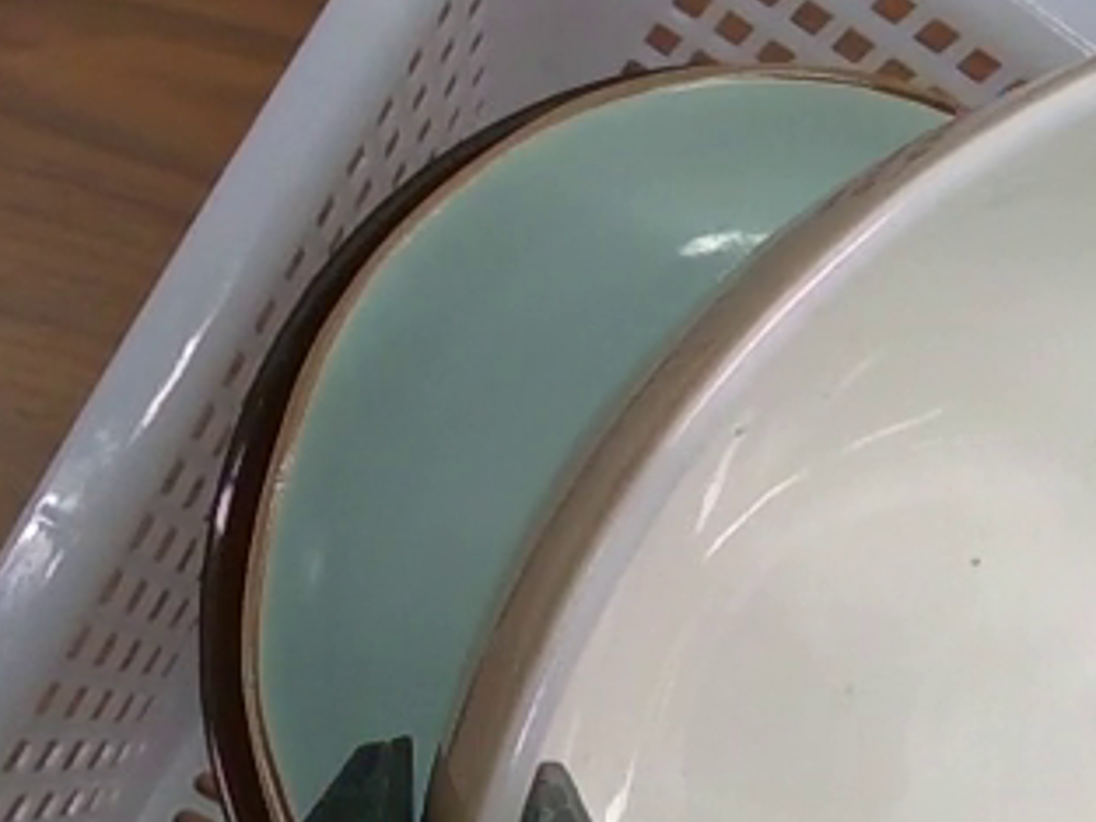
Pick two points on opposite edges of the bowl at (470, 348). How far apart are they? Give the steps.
Real span ≈ 13.8 cm
Opposite edges: (211, 717), (738, 72)
Span in the image = sqrt((738 - 211)^2 + (717 - 72)^2) = 833 px
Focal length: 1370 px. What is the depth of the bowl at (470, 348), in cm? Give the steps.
Distance from the camera = focal length * real span / span in the image = 1370 * 13.8 / 833 = 22.7 cm
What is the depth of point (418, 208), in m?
0.217
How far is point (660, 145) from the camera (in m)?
0.226
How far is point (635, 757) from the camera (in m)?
0.172
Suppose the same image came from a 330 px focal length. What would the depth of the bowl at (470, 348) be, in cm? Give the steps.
Distance from the camera = focal length * real span / span in the image = 330 * 13.8 / 833 = 5.5 cm
